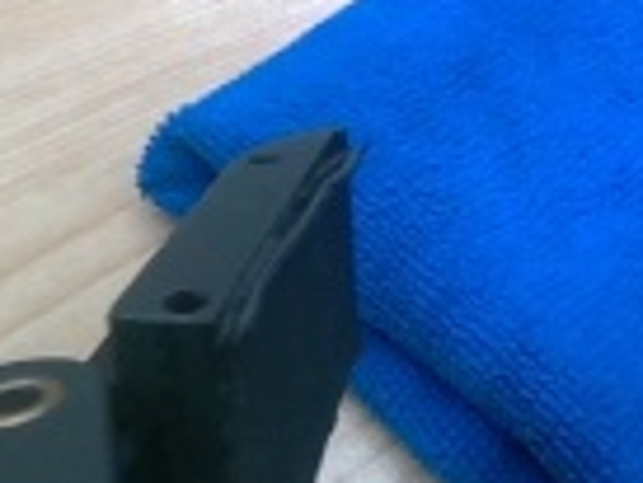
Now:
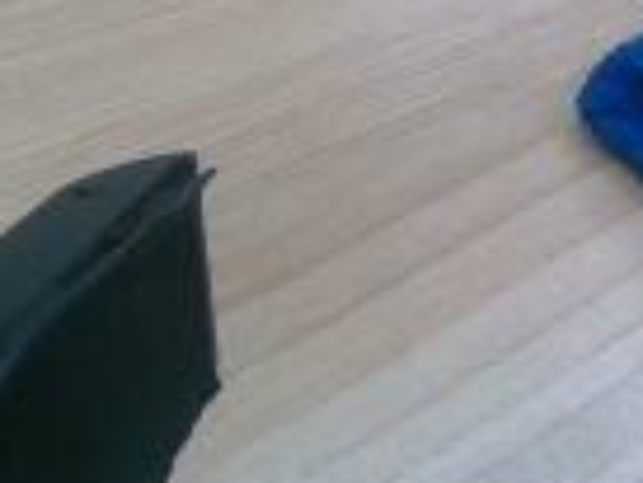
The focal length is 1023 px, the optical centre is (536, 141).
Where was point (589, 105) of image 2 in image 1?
[145, 179]
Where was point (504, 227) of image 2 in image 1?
[55, 313]
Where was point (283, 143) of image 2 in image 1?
out of view
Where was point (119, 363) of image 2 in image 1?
on the gripper
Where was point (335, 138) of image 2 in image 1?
out of view
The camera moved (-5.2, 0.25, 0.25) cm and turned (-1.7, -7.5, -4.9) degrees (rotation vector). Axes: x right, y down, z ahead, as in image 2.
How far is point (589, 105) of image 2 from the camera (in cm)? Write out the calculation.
Same point in image 1: (145, 179)
Lens distortion: small
With the camera's turn undone = (145, 179) rotated by (1.7, 7.5, 4.9) degrees = (291, 121)
Shift in x = 291 - 589 = -298 px
Pixels from centre = 291 - 536 = -245 px
Depth = (focal length * move right - pixels from centre * move ahead) / shift = (1023 * (-5.2) - (-245) * 0.25) / (-298) = (-5319.6 - (-61.25)) / (-298) = -5258.35 / (-298) = 17.6 cm
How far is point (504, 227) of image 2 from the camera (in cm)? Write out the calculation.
Same point in image 1: (55, 313)
Lens distortion: small
With the camera's turn undone = (55, 313) rotated by (1.7, 7.5, 4.9) degrees = (201, 240)
Shift in x = 201 - 504 = -303 px
Pixels from centre = 201 - 536 = -335 px
Depth = (focal length * move right - pixels from centre * move ahead) / shift = (1023 * (-5.2) - (-335) * 0.25) / (-303) = (-5319.6 - (-83.75)) / (-303) = -5235.85 / (-303) = 17.3 cm
